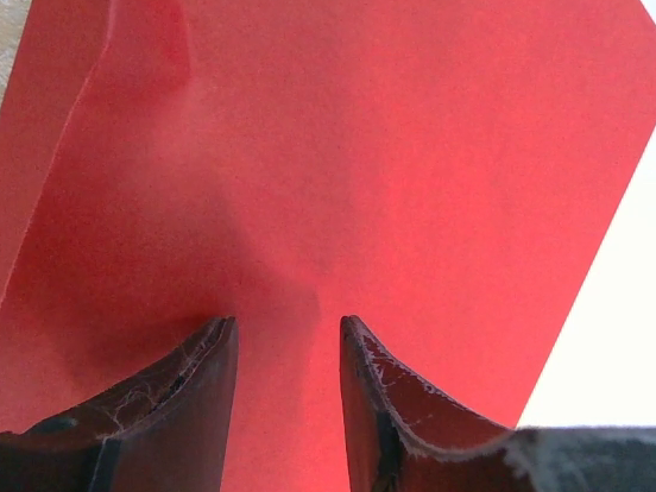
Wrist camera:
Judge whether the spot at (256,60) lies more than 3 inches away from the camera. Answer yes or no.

Yes

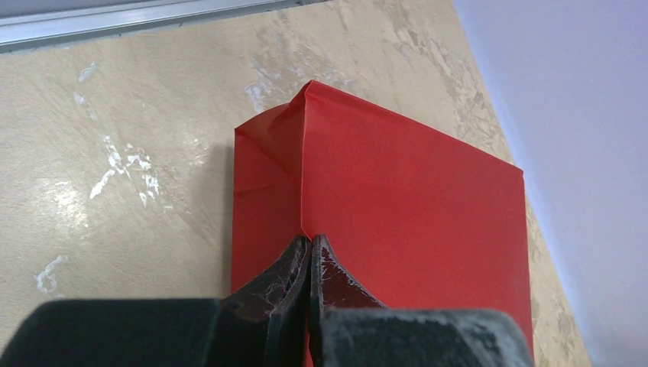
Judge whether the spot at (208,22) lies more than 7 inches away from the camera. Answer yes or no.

Yes

